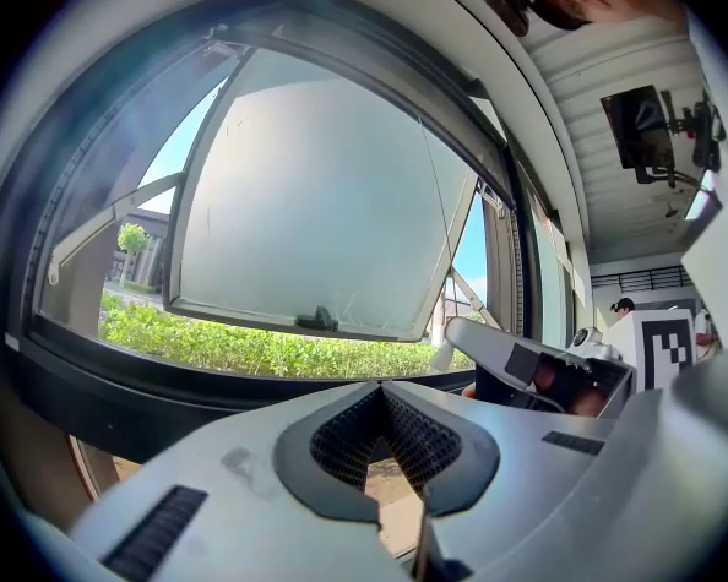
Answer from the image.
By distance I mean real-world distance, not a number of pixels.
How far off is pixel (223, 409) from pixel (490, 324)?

~57.6 cm.

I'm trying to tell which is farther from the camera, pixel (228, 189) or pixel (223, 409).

Pixel (228, 189).

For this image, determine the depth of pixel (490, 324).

~45.0 cm.

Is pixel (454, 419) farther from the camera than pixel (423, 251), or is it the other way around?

Pixel (423, 251).

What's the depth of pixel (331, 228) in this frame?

~46.2 cm.

